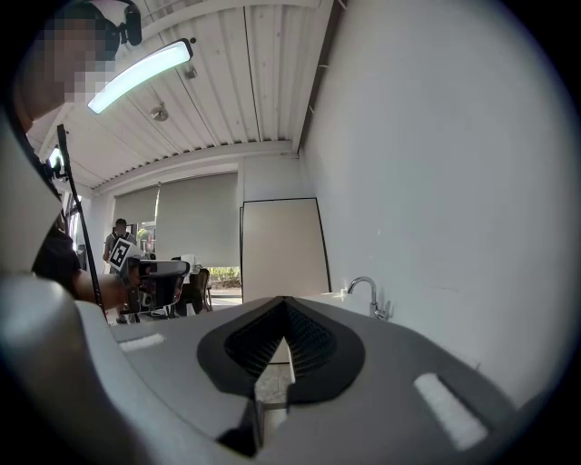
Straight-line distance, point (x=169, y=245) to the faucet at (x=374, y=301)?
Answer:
2.99 metres.
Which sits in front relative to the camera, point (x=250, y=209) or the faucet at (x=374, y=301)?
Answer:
The faucet at (x=374, y=301).
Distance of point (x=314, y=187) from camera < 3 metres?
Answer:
Yes.
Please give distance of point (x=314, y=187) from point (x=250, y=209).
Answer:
0.88 metres.
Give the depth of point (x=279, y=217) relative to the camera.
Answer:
1.62 metres.
